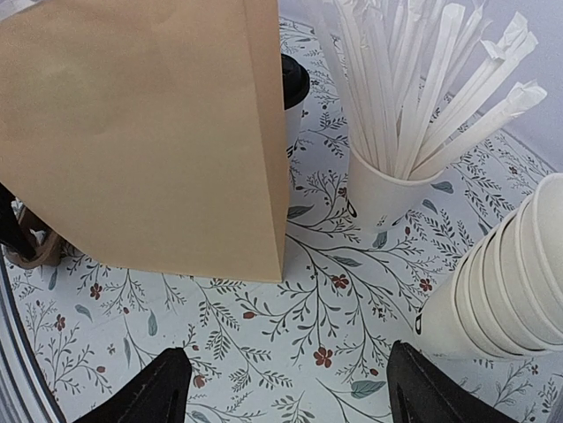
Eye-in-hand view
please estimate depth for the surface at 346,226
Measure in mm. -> Roughly 317 millimeters.
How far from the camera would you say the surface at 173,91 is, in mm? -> Roughly 102 millimeters.
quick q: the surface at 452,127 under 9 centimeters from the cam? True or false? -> False.
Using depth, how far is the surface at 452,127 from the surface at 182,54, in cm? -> Roughly 19.9 centimeters.
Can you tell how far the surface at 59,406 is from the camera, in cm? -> Roughly 21.4 centimeters.
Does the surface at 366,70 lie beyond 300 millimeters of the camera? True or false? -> False.
